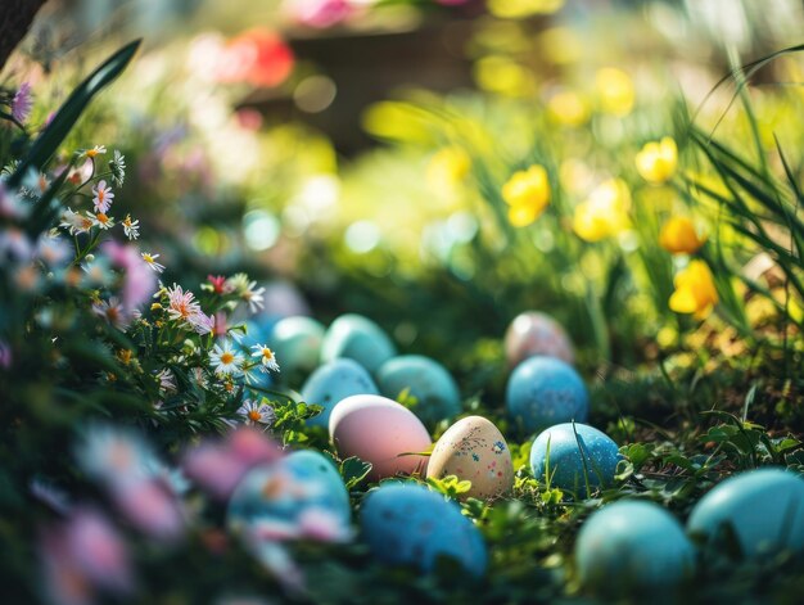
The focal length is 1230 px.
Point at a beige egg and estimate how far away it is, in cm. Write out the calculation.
Location: (474, 457)
Edges: (442, 436), (513, 484)
Span in the image = √((513 - 442)² + (484 - 436)²) = 86 px
Physical span ≈ 4.3 cm
Depth = focal length × physical span / span in the image = 1230 × 4.3 / 86 = 61.5 cm
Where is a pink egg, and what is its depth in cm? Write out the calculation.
Location: (379, 434)
Edges: (333, 411), (427, 459)
Span in the image = √((427 - 333)² + (459 - 411)²) = 106 px
Physical span ≈ 5.5 cm
Depth = focal length × physical span / span in the image = 1230 × 5.5 / 106 = 63.8 cm
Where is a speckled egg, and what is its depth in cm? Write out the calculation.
Location: (419, 528)
Edges: (361, 508), (487, 555)
Span in the image = √((487 - 361)² + (555 - 508)²) = 134 px
Physical span ≈ 5.8 cm
Depth = focal length × physical span / span in the image = 1230 × 5.8 / 134 = 53.2 cm
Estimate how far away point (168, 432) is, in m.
0.562
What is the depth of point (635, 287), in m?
0.883
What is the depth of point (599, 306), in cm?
81.1
